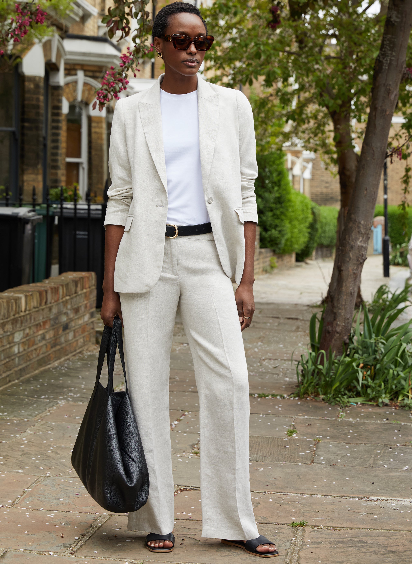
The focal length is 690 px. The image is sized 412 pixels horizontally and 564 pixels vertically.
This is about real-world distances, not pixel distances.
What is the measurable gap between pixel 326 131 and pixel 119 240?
887cm

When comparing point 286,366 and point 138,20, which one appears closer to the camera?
point 138,20

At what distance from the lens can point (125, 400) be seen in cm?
254

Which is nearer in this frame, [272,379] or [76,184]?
[272,379]

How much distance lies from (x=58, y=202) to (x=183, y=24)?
19.3ft

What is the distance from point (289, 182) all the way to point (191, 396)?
13867 millimetres

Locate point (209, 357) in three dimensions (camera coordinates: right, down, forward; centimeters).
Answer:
(1, 28, 251)

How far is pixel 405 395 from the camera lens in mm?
5105

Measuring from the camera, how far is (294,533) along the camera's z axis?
2.79 meters

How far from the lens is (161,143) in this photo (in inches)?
99.0

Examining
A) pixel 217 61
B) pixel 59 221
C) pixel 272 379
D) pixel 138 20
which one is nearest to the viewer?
pixel 138 20

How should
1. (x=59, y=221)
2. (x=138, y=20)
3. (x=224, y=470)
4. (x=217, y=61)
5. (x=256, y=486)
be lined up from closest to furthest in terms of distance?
(x=224, y=470) → (x=256, y=486) → (x=138, y=20) → (x=59, y=221) → (x=217, y=61)

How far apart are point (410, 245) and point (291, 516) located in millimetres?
10752

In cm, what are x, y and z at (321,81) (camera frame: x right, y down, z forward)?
(140, -241, 829)

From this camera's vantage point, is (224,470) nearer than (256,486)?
Yes

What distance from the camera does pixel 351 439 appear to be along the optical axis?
4188 millimetres

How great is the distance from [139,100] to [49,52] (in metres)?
9.40

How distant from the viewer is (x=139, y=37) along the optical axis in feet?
17.0

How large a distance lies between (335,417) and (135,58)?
10.0ft

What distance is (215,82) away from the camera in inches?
417

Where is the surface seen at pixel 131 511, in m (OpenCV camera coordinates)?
(-0.27, 0.83, 2.49)

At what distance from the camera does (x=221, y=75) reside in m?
10.4

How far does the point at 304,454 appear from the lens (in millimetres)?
3902
